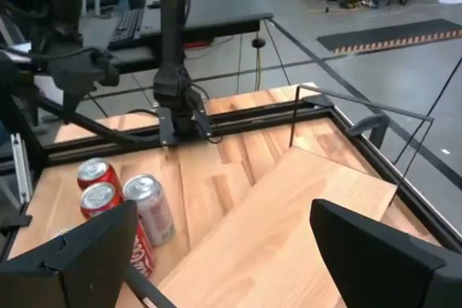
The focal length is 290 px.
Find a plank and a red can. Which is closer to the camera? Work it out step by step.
Plank: pixel (223, 282), depth ≈ 39.6 cm
Red can: pixel (101, 198), depth ≈ 43.6 cm
Depths: 39.6 < 43.6
Closer: plank
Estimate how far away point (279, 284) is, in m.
0.385
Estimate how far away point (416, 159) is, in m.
1.702
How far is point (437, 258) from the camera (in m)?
0.062
